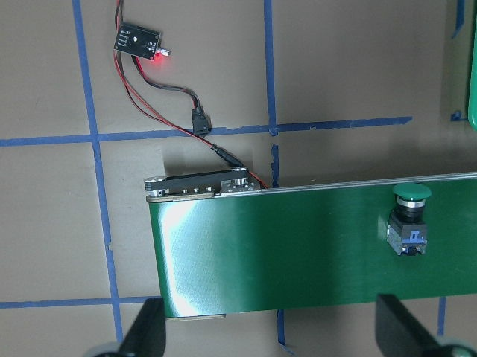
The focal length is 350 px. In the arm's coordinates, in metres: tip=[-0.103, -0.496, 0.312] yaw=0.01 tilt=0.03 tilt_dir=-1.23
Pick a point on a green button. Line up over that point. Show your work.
Green button: at (410, 191)
Spot straight below the gripper: (250, 199)
Offset right in the image ≈ 0.182 m
Offset up in the image ≈ 0.007 m
Image right, in the arm's axes = (cos(yaw), sin(yaw)) = (cos(0.01), sin(0.01)) = (1.000, 0.010)
Image up, in the arm's axes = (-sin(yaw), cos(yaw)) = (-0.010, 1.000)
Move = offset right * image right + offset up * image up = 0.182 * (1.000, 0.010) + 0.007 * (-0.010, 1.000) = (0.182, 0.009) m
Target = tip + move = (-0.103, -0.496) + (0.182, 0.009) = (0.079, -0.487) m
Length of the move = sqrt(0.182^2 + 0.009^2) = 0.182 m
Lined up already (within 0.02 m)? 0.182 >= 0.02, so no
